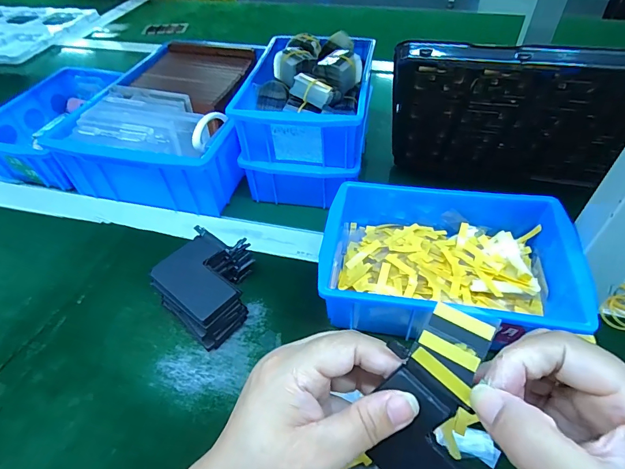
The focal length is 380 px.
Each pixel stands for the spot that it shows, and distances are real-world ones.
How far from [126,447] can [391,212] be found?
30.4 centimetres

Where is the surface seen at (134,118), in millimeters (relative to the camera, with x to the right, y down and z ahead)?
(-210, -137, 452)

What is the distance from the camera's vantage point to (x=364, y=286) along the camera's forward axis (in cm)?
33.6

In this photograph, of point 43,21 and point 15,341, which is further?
point 43,21

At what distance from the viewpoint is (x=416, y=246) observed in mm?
356

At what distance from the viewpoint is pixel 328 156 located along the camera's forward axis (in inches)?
15.15

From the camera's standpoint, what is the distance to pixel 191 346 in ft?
1.087

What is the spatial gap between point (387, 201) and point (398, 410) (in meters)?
0.247

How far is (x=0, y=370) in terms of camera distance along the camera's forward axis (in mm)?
320

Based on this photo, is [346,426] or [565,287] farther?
[565,287]

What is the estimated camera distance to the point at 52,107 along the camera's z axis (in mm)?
576

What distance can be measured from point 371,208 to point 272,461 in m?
0.276

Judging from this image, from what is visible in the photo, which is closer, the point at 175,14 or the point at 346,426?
the point at 346,426

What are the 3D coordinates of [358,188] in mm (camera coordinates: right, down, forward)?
(46, -45, 372)

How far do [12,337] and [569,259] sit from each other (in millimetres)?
476

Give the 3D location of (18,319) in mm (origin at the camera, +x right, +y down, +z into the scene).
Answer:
(-271, 78, 354)

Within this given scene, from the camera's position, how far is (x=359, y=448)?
16.8cm

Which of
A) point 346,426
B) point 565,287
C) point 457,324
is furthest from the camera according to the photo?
point 565,287

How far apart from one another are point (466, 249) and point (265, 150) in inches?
8.77

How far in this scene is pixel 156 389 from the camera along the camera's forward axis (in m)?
0.305

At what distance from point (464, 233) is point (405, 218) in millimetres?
59

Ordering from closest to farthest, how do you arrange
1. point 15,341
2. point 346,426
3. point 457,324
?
point 346,426
point 457,324
point 15,341

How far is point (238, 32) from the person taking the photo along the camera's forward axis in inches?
34.69
